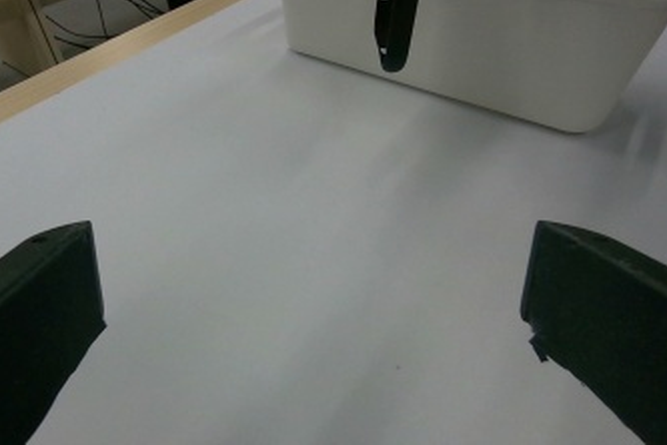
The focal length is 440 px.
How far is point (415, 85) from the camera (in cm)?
35.4
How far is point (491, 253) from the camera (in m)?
0.240
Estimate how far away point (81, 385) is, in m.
0.198
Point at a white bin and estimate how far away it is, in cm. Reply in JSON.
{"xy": [501, 67], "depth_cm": 30.2}
